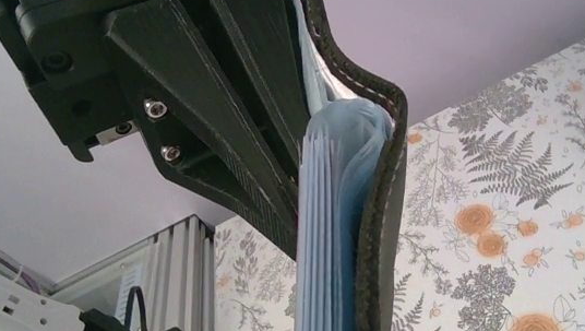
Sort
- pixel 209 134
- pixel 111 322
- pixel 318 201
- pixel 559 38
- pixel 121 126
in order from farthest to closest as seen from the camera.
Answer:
pixel 559 38 > pixel 111 322 > pixel 121 126 > pixel 209 134 > pixel 318 201

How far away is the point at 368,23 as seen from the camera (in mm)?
612

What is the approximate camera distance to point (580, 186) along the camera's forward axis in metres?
0.454

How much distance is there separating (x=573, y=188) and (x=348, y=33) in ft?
1.084

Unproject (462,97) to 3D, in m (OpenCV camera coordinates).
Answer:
(0.255, -0.101, 0.692)

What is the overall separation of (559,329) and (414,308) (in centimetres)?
13.2

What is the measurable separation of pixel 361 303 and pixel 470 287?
1.367 feet

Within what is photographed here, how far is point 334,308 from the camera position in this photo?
0.064 metres

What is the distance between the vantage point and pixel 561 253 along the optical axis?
1.354 ft

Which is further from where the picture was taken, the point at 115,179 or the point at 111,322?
the point at 115,179

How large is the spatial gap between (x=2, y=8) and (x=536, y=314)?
421 mm

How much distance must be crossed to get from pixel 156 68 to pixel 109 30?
0.016 meters

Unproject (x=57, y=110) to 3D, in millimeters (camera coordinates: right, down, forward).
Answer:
(-73, -17, 153)

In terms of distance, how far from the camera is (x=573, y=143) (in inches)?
19.55

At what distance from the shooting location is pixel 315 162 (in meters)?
0.084

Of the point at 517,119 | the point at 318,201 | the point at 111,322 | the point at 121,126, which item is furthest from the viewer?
the point at 517,119

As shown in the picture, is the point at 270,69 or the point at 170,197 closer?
the point at 270,69

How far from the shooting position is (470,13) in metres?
0.618

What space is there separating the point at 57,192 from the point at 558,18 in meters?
0.756

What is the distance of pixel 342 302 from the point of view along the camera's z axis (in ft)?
0.213

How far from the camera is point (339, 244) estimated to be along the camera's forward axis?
7.0 centimetres

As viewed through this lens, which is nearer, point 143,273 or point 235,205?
point 235,205

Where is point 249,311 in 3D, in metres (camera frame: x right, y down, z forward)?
(-0.051, 0.175, 0.555)
